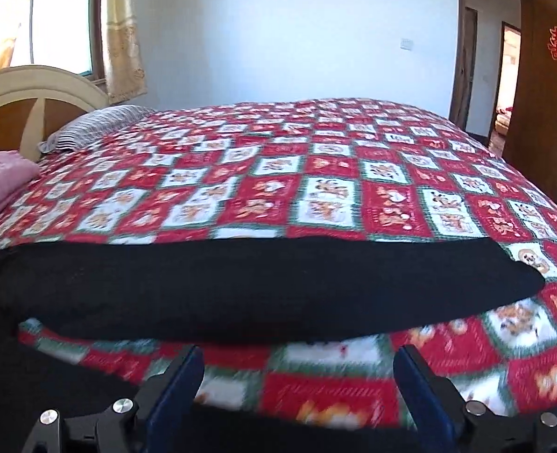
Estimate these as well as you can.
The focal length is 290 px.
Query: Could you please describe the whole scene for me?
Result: This is a bedroom seen from close above a large bed with a red, white and green patterned cover. Dark black fabric is spread across the near part of the bed, with the gripper's dark tips at the bottom edge. Behind the bed are a pale wall, a curtained window on the left and a doorway on the right.
Query: what depth is the surface at (346, 112) at
Give it in cm. Round it.
Result: 103 cm
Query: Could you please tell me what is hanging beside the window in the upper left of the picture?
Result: It is a light-coloured patterned curtain.
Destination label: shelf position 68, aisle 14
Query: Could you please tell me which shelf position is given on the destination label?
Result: The label gives shelf position 68.
Query: Is the striped pillow near (98, 128) nearer the camera than the surface at (202, 317) is? Yes or no?
Result: no
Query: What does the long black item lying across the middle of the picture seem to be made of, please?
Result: It seems to be made of soft fabric.
